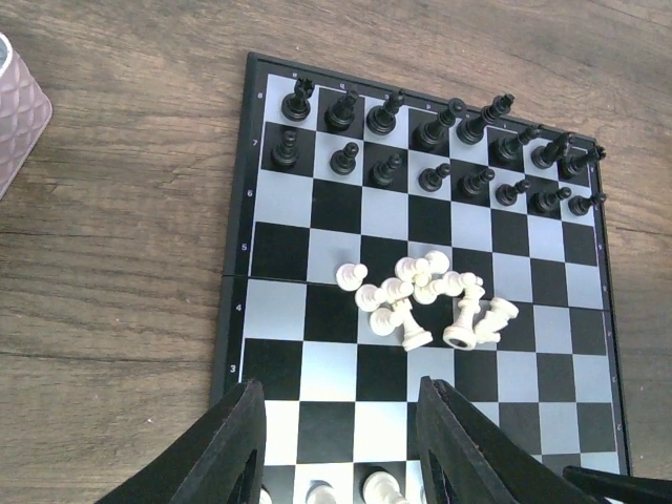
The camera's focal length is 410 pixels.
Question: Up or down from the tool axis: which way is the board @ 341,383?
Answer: down

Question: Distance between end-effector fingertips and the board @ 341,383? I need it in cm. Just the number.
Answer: 13.8

